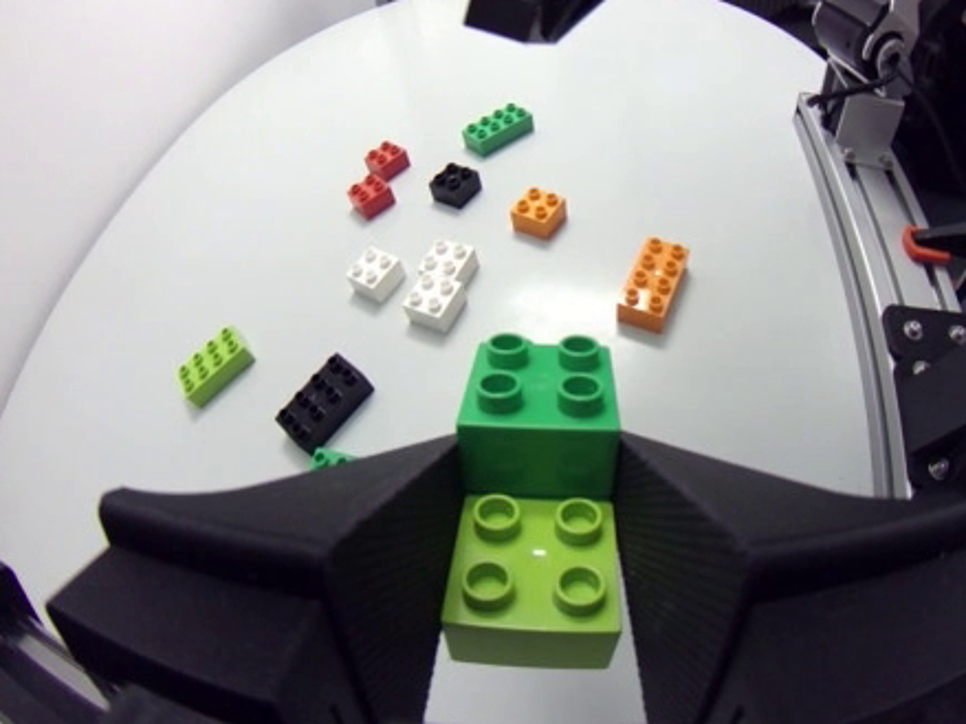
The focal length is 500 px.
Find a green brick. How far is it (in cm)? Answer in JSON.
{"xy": [540, 417], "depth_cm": 9.4}
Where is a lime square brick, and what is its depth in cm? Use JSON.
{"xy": [221, 359], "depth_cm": 32.1}
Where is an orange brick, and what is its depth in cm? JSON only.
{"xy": [652, 282], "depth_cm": 32.1}
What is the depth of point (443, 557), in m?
0.077
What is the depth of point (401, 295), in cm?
36.2
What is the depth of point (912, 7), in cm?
25.1
